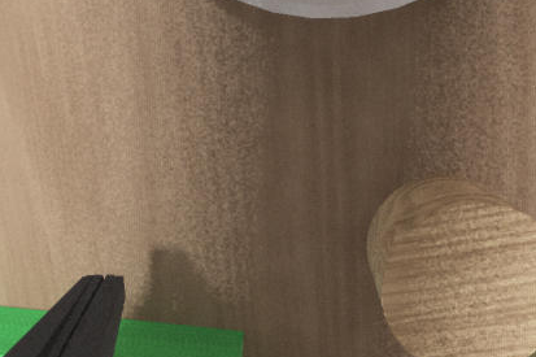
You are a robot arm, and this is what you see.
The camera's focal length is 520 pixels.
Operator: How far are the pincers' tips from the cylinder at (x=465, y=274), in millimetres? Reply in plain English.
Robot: Straight-line range from the fingertips to the cylinder at (x=465, y=274): 96 mm.
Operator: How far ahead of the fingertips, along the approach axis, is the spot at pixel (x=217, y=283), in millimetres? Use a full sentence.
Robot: The axial distance from the jaws to the spot at pixel (x=217, y=283) is 49 mm.
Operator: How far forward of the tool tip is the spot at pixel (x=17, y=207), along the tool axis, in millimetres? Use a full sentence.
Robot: The forward distance from the fingertips along the gripper's pointing direction to the spot at pixel (x=17, y=207) is 58 mm.
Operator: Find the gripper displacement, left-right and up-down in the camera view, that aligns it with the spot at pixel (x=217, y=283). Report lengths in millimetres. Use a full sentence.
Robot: Lining the jaws up with the spot at pixel (x=217, y=283) requires a translation of 23 mm to the right and 31 mm down.
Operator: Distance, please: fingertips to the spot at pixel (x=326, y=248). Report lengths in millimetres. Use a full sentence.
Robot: The distance separating the spot at pixel (x=326, y=248) from the fingertips is 80 mm.
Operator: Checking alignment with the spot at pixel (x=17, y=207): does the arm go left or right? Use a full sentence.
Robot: In the photo, the spot at pixel (x=17, y=207) is found to the left of the gripper.
